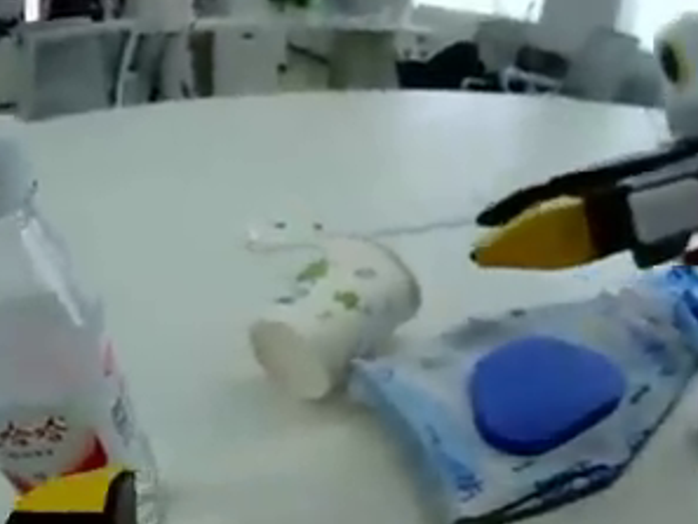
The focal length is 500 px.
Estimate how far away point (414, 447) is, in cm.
23.4
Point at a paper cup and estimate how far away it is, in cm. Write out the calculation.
Position in the image: (356, 294)
Endpoints: (270, 378), (393, 255)
Apparent size = √((393 - 270)² + (378 - 255)²) = 174 px
Real size ≈ 9.8 cm
Distance from the camera = focal length · real size / apparent size = 500 · 9.8 / 174 = 28.2 cm
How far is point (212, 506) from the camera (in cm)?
19.8
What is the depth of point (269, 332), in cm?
24.8
